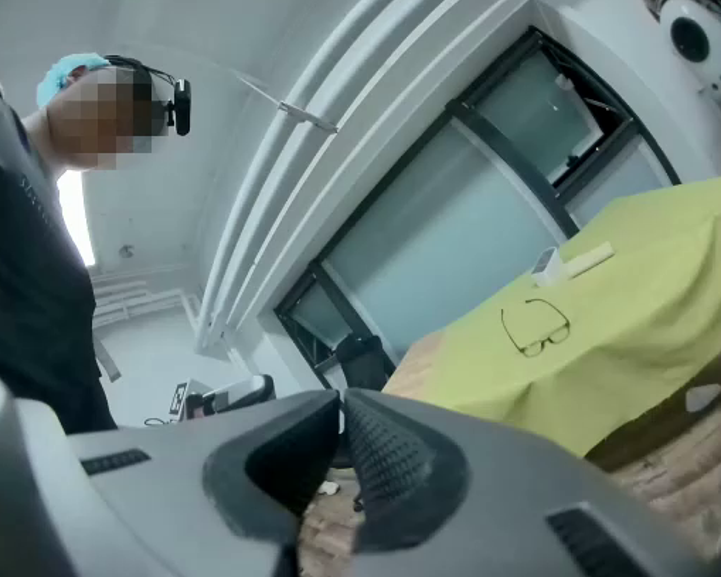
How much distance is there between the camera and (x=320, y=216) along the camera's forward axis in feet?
4.830

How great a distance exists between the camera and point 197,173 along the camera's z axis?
1.747 meters

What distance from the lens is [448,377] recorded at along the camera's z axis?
2.101ft

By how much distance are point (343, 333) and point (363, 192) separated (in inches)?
59.27

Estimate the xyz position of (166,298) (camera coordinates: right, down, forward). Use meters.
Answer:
(-2.503, 0.143, 2.127)

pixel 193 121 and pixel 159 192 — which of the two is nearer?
pixel 193 121

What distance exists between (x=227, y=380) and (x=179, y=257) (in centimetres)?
191.2

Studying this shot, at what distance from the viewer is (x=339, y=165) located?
1315 millimetres

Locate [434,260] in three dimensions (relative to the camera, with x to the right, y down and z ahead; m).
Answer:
(0.534, -0.203, 1.509)

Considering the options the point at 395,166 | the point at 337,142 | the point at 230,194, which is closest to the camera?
the point at 337,142

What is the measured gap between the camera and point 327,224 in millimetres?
1546

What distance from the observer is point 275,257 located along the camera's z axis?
1.818 metres

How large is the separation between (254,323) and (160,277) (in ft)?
5.245

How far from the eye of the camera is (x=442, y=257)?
4.838ft

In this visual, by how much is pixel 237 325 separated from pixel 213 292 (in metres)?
1.039

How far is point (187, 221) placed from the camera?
83.94 inches

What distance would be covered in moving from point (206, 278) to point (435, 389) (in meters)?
3.123

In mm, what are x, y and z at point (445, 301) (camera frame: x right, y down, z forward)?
(631, 95, 1541)

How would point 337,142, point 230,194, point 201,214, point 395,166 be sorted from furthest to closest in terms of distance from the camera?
point 201,214, point 230,194, point 395,166, point 337,142

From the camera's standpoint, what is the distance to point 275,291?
201.1cm

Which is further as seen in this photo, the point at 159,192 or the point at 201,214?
the point at 201,214

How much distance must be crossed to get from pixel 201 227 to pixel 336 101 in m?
2.506

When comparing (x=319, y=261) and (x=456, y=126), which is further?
(x=319, y=261)
